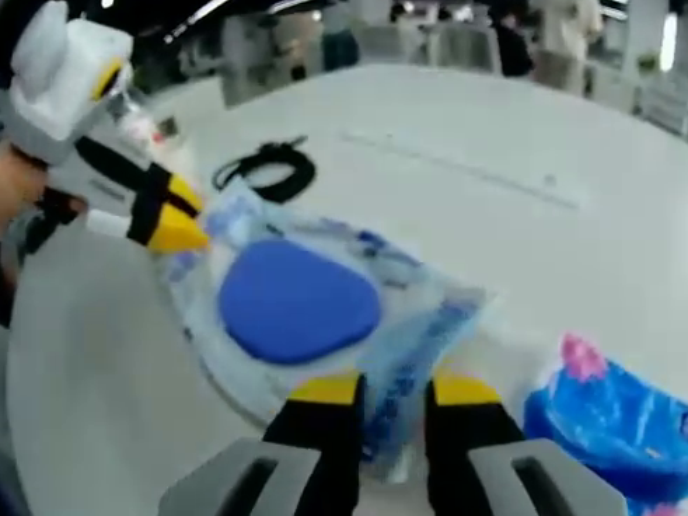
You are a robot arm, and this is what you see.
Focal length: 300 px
When point (558, 393) and point (266, 470) are compared by distance to the camera, the closer is point (266, 470).
When point (416, 328) and point (282, 24) are compared by distance to the camera, the closer is point (416, 328).
When point (499, 303) and point (603, 138) are compared by distance to the camera, the closer is point (499, 303).
Going straight from point (603, 138) to point (499, 303) covers 16.2 inches.
